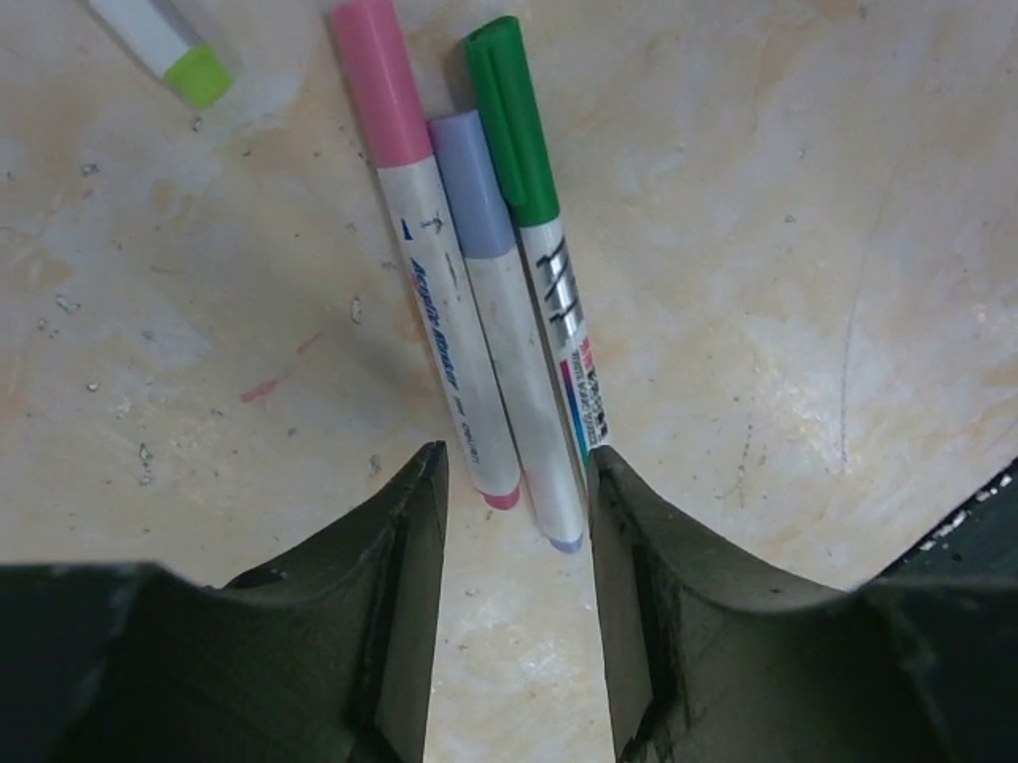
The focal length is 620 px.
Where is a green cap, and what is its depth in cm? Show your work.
Location: (497, 56)
Opposite edges: (485, 128), (537, 117)
Apparent size = √((537 - 485)² + (128 - 117)²) = 53 px
Real size ≈ 1.1 cm
Distance = focal length · real size / apparent size = 620 · 1.1 / 53 = 12.9 cm
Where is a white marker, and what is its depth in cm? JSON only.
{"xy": [366, 24], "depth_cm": 11.6}
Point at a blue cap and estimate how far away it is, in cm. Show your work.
Location: (485, 237)
Opposite edges: (453, 116), (492, 259)
Apparent size = √((492 - 453)² + (259 - 116)²) = 148 px
Real size ≈ 3.1 cm
Distance = focal length · real size / apparent size = 620 · 3.1 / 148 = 13.0 cm
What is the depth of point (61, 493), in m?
0.145
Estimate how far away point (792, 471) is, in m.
0.210
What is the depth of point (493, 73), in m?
0.125
